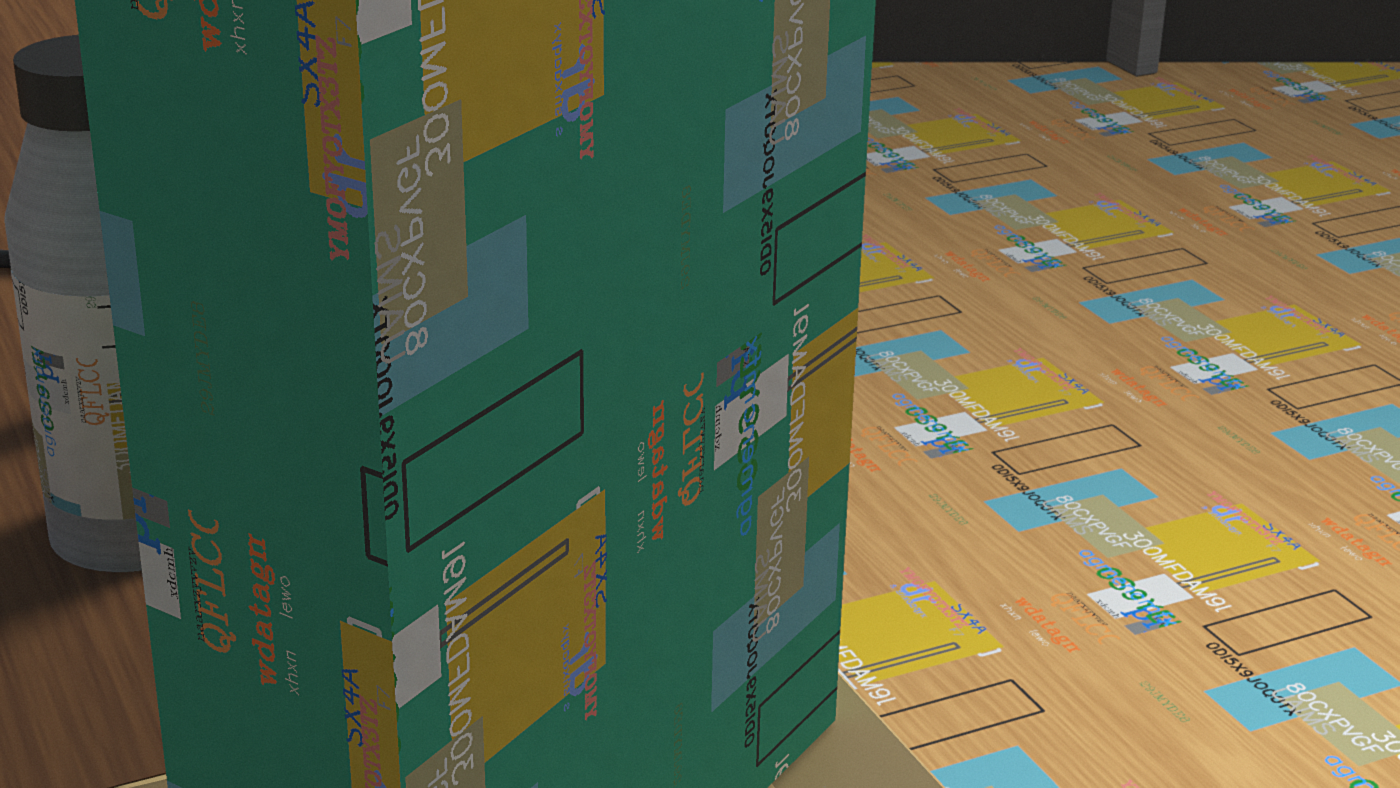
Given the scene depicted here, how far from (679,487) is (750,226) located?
0.049 meters

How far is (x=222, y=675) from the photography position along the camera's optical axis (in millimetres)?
358

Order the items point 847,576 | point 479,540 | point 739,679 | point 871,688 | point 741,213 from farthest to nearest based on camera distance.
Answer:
point 847,576
point 871,688
point 739,679
point 741,213
point 479,540

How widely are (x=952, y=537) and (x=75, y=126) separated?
170.0cm

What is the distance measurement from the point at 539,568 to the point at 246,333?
0.223ft

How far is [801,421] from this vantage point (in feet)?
1.416

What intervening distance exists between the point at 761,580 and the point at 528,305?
0.116 meters

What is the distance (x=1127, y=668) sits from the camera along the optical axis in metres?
1.939

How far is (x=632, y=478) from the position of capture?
1.247ft

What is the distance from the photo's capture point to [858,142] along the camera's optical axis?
420mm

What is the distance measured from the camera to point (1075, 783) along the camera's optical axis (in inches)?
70.48

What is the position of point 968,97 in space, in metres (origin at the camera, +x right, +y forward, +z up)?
(0.403, 3.271, 0.445)

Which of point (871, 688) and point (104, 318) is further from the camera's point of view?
point (871, 688)

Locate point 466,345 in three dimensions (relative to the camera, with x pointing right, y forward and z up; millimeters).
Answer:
(-35, 327, 7)

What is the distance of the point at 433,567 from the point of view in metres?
0.335

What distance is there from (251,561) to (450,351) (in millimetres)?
50

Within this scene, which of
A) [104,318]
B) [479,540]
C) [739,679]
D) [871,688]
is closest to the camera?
[479,540]

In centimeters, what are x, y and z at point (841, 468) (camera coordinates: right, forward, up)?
(2.9, 45.4, -1.5)

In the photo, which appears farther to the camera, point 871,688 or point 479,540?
point 871,688

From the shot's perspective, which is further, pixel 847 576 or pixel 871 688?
pixel 847 576

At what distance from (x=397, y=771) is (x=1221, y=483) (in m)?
1.984

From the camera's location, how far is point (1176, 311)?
2608mm

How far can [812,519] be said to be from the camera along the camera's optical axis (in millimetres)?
448
